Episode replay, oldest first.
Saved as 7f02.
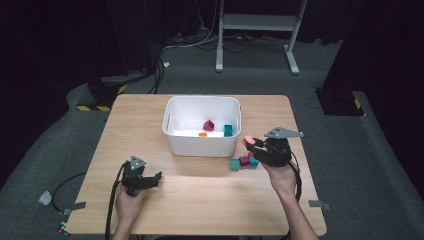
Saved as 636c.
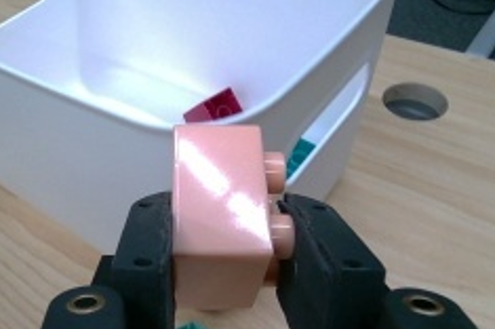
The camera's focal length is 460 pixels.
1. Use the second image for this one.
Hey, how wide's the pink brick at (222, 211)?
roughly 2.5 cm
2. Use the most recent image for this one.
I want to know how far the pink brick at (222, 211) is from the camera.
roughly 9.3 cm
